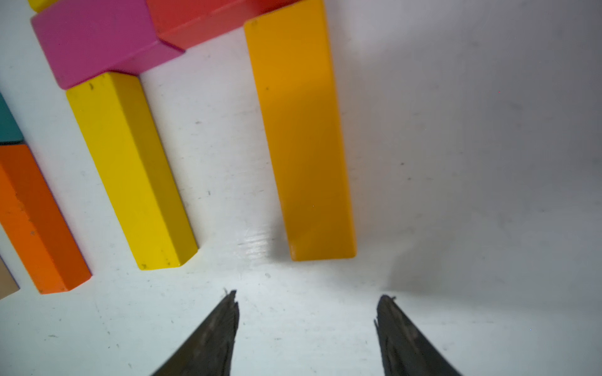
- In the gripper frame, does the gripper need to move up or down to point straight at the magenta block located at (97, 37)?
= up
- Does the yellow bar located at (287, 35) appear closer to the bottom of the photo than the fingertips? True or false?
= false
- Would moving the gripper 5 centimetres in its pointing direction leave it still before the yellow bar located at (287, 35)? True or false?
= false
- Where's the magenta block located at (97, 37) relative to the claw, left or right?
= left
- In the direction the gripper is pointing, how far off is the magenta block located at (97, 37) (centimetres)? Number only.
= 4.5
